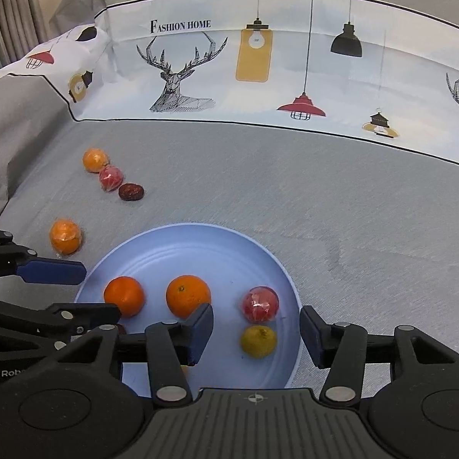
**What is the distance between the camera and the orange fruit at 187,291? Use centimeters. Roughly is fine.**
22 cm from the camera.

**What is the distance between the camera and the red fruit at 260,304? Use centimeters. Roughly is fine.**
22 cm from the camera.

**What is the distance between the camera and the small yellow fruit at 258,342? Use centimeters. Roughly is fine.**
21 cm from the camera.

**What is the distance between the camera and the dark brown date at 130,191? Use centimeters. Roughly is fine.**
32 cm from the camera.

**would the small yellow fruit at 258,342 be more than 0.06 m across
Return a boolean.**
False

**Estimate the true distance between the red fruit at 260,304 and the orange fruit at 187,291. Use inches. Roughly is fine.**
Roughly 2 in.

